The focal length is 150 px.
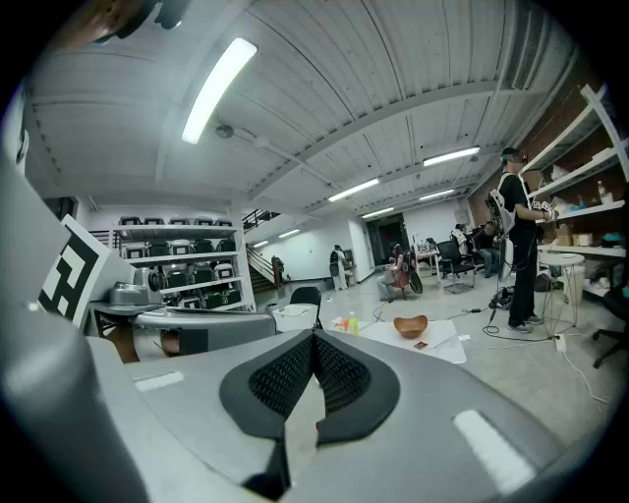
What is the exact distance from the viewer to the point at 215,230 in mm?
2075

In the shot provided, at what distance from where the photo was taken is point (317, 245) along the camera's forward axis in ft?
17.744

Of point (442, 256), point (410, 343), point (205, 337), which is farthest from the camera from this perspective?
point (442, 256)

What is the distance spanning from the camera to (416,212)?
4.966 meters

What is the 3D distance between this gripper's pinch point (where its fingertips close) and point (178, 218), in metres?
2.704

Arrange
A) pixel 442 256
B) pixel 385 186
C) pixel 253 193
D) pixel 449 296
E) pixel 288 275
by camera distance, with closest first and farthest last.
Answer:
pixel 449 296
pixel 442 256
pixel 253 193
pixel 385 186
pixel 288 275

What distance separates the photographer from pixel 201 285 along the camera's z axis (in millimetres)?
1743

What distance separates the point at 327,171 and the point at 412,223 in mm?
4148

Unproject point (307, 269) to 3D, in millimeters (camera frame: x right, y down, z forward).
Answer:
(-293, 529, 5546)

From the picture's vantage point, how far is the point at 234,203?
2.786 m

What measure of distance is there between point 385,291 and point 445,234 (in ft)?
13.437

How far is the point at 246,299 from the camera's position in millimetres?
2579

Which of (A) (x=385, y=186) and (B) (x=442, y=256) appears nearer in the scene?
(B) (x=442, y=256)

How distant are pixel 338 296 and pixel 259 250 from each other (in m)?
4.068

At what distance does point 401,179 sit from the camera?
11.659 ft

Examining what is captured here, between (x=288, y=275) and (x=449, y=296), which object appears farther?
(x=288, y=275)

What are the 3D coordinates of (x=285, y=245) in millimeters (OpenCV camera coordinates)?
(-1174, -420, 5846)

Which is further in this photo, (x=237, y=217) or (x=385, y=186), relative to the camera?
(x=385, y=186)

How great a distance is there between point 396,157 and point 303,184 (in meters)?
2.141

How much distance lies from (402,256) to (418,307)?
95.4 centimetres

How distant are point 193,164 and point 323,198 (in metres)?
3.332

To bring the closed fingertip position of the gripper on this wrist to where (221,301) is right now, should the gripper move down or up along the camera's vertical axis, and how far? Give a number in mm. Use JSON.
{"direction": "down", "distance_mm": 644}

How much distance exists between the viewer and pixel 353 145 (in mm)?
2189

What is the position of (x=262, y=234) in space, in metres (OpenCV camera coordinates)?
(-2.013, -0.827, 5.541)

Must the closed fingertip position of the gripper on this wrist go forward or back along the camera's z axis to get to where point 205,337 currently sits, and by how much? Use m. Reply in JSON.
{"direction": "back", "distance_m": 0.032}

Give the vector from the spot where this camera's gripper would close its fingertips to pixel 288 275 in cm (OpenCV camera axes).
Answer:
(-104.3, 74.0, 570.4)

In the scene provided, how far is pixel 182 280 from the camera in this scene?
163.4 centimetres
